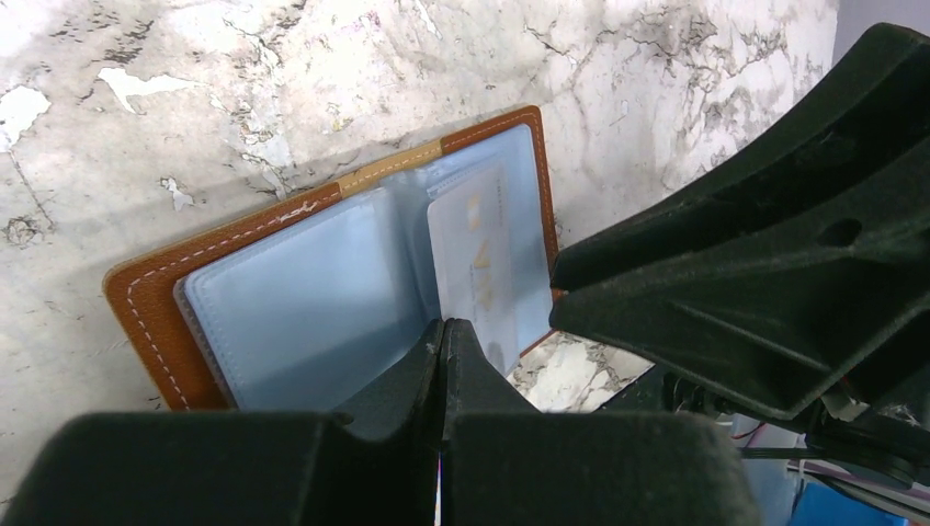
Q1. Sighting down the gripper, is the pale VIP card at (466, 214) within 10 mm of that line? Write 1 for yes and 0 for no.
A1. 0

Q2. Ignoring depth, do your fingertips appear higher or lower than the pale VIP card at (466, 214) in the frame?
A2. The fingertips are lower in the frame.

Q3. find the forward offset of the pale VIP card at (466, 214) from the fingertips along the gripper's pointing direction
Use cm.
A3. Something like 2.8 cm.

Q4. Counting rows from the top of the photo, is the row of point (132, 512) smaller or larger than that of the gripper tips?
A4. The row number is larger for point (132, 512).

